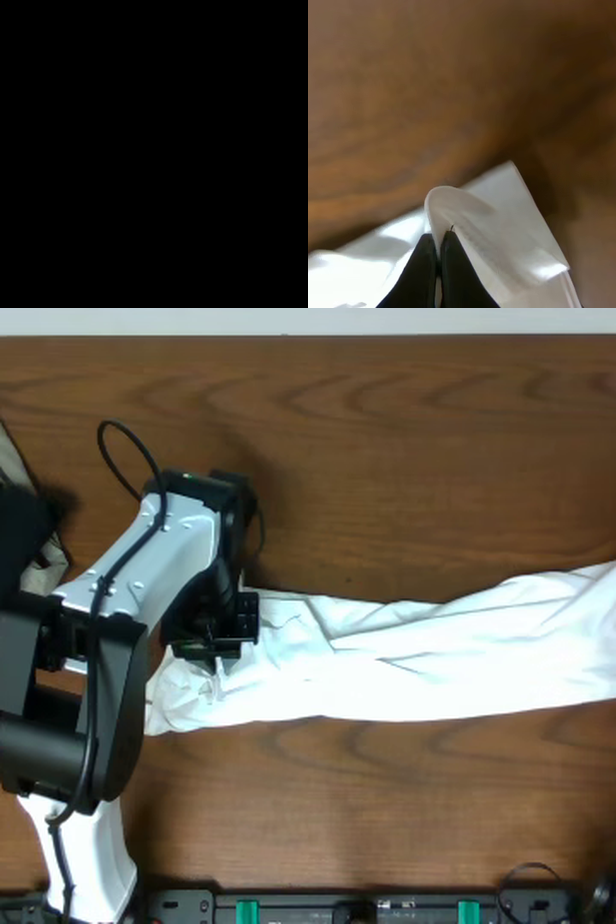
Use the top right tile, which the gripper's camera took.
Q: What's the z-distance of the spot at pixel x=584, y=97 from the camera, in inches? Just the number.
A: 6.2
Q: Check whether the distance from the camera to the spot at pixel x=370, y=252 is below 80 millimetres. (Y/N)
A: N
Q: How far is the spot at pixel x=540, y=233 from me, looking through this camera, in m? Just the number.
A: 0.156
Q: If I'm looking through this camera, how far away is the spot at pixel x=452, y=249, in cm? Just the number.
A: 7.9
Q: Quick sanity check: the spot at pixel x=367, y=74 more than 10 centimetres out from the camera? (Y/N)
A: Y
